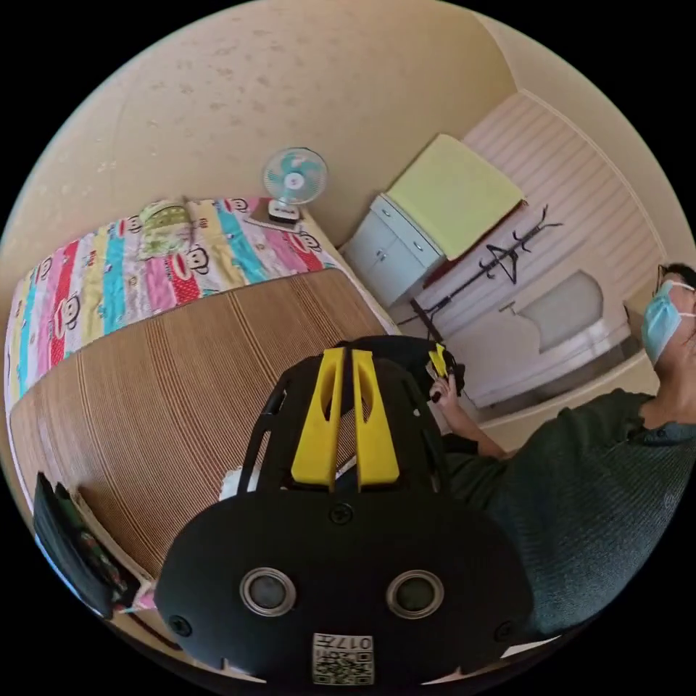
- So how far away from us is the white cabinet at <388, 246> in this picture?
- About 207.3 cm.
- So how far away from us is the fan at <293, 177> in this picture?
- About 97.1 cm.
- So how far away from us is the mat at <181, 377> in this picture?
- About 58.3 cm.
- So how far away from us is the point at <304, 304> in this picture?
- About 98.4 cm.
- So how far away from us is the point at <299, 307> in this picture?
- About 96.2 cm.
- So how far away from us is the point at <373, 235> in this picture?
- About 212.5 cm.
